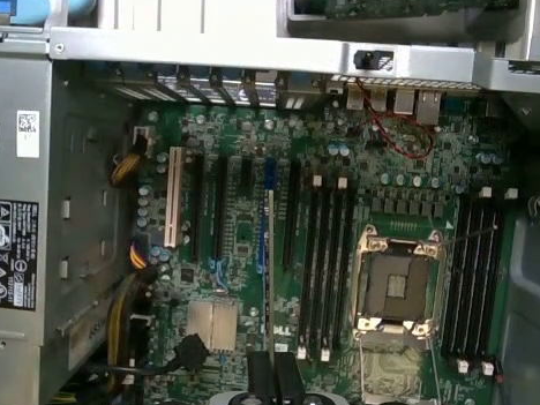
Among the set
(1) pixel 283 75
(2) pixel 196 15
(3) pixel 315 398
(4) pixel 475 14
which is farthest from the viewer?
(2) pixel 196 15

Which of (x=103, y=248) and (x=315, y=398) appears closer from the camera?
(x=315, y=398)

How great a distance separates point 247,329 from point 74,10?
31.2cm

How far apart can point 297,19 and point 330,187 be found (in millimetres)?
137

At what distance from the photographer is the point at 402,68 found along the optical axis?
0.236 meters

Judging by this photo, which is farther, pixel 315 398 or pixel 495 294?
pixel 495 294

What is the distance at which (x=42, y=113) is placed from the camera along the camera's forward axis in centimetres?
24.2

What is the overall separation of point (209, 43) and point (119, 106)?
145 millimetres

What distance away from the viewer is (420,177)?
38.5cm

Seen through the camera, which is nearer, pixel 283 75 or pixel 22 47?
pixel 22 47

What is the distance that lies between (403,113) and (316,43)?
0.153 m

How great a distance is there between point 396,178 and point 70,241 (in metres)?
0.261

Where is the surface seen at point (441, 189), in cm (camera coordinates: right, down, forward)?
(14.4, -1.1, 39.3)

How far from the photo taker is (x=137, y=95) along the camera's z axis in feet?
1.118

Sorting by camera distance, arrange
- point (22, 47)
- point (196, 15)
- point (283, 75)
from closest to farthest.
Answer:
1. point (22, 47)
2. point (283, 75)
3. point (196, 15)

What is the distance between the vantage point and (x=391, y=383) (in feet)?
1.350

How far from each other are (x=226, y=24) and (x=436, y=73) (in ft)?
0.731

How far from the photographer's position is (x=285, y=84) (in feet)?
0.908

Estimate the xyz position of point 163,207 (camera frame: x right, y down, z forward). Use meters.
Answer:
(-0.094, 0.004, 0.396)

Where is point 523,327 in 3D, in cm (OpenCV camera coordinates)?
(20.1, 9.9, 37.5)

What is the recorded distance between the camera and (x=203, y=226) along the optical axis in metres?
0.398

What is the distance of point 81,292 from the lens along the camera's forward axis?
0.308 metres

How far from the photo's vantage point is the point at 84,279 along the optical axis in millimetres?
310
